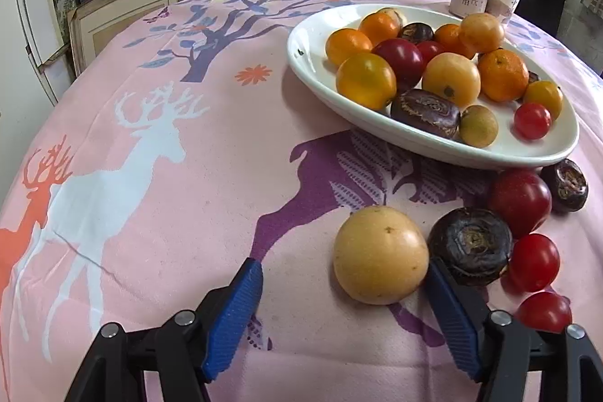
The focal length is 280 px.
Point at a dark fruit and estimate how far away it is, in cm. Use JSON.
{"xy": [471, 245], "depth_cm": 11.5}
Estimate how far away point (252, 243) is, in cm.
13.1
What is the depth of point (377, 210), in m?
0.111
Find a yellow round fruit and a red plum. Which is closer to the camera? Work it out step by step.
Yellow round fruit: pixel (380, 255), depth ≈ 9.8 cm
Red plum: pixel (521, 203), depth ≈ 12.0 cm
Compare the depths: 9.8 < 12.0
Answer: yellow round fruit
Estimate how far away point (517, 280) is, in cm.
11.2
